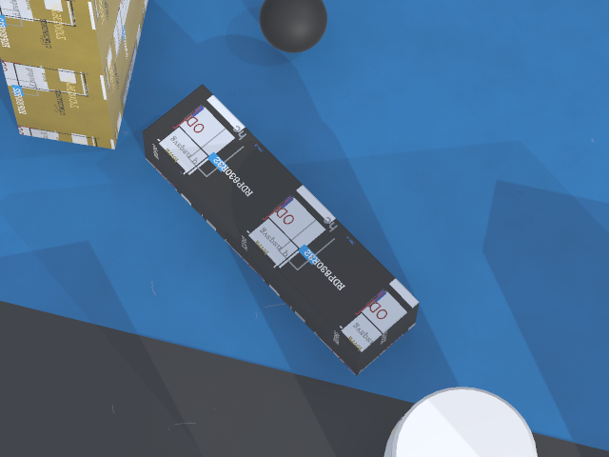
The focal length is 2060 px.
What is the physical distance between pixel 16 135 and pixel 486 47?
0.921 ft

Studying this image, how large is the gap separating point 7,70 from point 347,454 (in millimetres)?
278

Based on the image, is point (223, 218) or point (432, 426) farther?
point (223, 218)

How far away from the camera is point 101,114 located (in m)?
1.149

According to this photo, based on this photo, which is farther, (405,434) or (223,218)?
(223,218)

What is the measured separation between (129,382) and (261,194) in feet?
0.414

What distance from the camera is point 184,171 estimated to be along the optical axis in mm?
1144

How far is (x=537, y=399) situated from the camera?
44.69 inches

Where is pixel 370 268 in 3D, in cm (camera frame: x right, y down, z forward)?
(3.6, 2.2, 112.4)

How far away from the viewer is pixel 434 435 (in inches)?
39.58

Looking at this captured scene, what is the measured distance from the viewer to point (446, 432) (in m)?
1.006

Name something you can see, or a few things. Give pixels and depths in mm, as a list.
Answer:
- ball (293, 24): 1183 mm

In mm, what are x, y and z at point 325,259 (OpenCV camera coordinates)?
(12, 17, 1125)

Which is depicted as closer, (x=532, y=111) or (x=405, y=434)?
(x=405, y=434)

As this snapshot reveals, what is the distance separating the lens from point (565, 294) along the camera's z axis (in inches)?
45.65

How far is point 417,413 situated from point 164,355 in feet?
0.616

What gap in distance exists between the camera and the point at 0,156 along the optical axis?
3.894 ft

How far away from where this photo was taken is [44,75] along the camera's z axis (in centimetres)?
111.5
